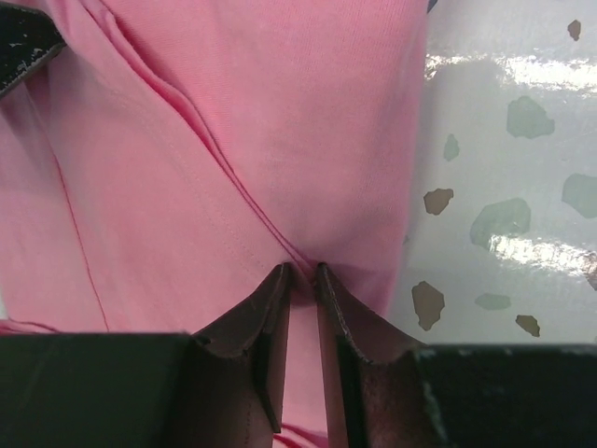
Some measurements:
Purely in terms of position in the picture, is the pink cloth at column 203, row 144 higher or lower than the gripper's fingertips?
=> higher
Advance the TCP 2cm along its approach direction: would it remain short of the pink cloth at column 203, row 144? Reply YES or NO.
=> YES
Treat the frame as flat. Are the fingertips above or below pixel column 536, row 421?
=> above
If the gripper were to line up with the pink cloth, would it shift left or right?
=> left
